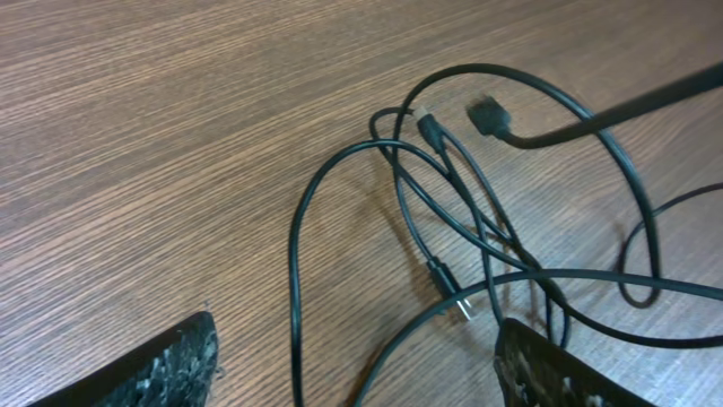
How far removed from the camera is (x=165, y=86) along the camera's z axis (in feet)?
0.677

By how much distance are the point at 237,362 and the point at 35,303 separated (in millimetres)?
88

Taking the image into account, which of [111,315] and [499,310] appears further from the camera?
[499,310]

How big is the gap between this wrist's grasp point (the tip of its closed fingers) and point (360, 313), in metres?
0.085

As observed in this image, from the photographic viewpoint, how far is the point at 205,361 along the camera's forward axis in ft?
0.288

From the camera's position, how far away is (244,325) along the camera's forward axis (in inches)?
6.51

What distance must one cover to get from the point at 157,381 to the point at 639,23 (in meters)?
0.444

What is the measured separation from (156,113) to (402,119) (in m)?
0.138

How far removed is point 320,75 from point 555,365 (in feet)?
0.684

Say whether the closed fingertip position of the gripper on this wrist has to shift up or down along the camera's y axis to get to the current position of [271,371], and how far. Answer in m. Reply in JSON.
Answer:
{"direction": "down", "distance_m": 0.039}

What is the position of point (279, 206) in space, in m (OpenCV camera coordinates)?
(-0.043, 0.001, 0.192)

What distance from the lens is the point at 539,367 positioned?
0.074 m

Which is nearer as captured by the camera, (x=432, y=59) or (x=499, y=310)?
(x=499, y=310)

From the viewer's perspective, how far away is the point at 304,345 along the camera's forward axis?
16.7cm

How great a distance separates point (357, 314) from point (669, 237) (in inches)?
8.43

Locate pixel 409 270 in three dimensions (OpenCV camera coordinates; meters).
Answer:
(0.025, 0.035, 0.192)

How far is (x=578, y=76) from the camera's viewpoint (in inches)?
11.19

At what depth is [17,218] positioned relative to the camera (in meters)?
0.164

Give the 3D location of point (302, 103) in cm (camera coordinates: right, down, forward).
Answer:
(-3.6, -6.1, 22.1)

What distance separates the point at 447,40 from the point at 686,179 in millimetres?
200

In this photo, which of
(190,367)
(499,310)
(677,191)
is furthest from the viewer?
(677,191)

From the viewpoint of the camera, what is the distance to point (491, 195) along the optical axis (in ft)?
0.721

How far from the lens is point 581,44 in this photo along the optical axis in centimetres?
30.2

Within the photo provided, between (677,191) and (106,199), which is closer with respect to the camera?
(106,199)

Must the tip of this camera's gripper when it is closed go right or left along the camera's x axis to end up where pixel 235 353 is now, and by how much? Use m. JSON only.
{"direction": "left", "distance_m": 0.055}

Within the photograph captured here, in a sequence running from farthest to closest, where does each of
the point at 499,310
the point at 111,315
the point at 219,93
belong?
the point at 219,93, the point at 499,310, the point at 111,315

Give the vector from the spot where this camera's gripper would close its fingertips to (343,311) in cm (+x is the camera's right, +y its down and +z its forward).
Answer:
(-0.8, 1.8, 8.2)
